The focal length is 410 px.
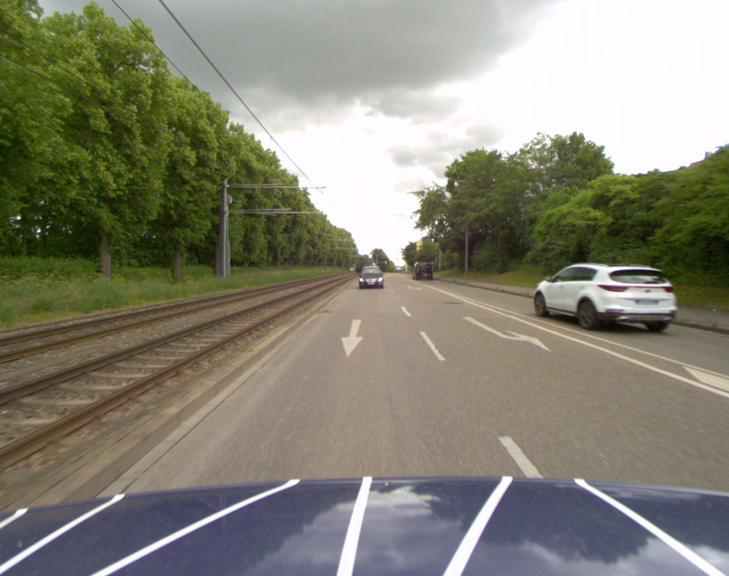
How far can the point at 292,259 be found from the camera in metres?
67.8

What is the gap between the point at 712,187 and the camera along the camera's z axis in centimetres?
1189

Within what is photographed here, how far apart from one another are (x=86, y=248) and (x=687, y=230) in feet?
83.3

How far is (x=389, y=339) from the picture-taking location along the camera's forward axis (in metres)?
9.36

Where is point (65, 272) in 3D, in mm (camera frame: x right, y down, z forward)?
(-12708, -679, 17678)

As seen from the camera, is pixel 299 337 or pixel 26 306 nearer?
pixel 299 337

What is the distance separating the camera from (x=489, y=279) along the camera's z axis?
37.2 meters

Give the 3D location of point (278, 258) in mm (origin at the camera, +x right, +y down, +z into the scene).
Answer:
(-12546, -4368, 60394)

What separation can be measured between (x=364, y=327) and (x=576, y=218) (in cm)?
1550

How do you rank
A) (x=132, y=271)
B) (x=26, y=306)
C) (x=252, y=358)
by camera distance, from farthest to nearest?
(x=132, y=271), (x=26, y=306), (x=252, y=358)

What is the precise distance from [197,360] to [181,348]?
91.2 inches

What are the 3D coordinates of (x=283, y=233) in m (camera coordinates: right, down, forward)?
(-10.81, -7.25, 54.64)

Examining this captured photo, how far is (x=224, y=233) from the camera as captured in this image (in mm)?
31576

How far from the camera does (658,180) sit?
62.3ft

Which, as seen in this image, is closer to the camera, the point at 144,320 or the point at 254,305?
the point at 144,320

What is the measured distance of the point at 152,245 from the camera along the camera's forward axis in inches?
1027

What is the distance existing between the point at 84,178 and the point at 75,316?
7038 mm

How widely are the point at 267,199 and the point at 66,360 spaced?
36.2 meters

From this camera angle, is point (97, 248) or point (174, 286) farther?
point (174, 286)

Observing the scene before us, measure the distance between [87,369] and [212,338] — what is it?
3643 mm

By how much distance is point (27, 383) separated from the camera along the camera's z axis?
6689mm

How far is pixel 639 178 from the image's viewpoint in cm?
2060

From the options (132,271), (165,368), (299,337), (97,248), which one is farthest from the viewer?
(132,271)
